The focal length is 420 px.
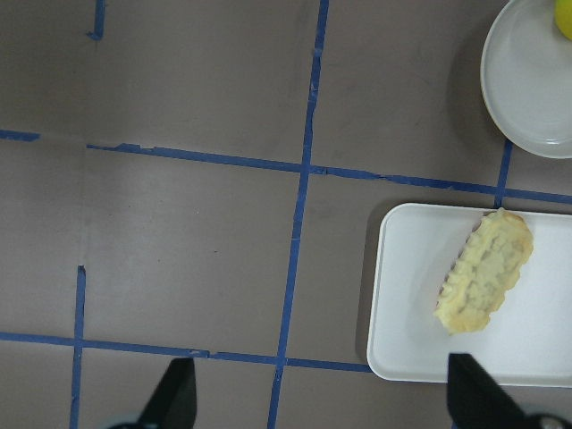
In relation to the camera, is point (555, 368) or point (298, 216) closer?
point (298, 216)

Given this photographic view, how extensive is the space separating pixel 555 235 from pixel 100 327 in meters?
0.56

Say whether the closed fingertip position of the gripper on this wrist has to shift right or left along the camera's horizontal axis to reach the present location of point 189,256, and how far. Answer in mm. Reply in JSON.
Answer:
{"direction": "left", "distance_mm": 128}

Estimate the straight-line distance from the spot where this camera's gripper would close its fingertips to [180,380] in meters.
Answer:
0.06

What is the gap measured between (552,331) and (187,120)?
1.710 ft

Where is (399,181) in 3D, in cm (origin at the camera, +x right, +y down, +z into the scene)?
(13.2, -3.9, 49.3)

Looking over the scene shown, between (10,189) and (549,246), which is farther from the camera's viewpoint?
(549,246)

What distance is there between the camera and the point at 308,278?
1.648 feet

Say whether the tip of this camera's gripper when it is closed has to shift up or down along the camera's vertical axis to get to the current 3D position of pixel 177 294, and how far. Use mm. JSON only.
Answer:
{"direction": "down", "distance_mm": 38}

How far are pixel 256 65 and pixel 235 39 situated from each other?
3.6 centimetres

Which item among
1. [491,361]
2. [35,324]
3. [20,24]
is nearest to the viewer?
[20,24]

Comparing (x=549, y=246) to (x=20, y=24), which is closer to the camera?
(x=20, y=24)

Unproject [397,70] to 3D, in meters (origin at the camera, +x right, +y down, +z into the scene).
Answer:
(0.125, -0.165, 0.475)

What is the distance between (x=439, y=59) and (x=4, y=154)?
0.50 meters

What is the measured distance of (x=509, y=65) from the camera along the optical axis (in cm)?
47.4

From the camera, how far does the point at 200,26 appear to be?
457 millimetres

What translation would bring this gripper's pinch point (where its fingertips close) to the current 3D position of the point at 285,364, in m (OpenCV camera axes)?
(-0.015, 0.128, 0.355)

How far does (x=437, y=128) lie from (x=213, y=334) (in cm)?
36.4

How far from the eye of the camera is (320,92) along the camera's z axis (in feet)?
1.56

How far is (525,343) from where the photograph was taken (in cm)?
52.7

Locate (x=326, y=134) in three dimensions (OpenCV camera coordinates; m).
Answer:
(0.045, -0.093, 0.481)

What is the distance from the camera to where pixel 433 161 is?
492 millimetres

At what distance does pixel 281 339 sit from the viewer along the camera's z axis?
51.1 cm

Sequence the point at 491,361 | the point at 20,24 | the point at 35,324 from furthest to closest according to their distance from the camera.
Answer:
the point at 491,361
the point at 35,324
the point at 20,24

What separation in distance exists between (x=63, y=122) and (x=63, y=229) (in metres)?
0.12

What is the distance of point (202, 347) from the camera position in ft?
1.66

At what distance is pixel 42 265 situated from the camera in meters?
0.48
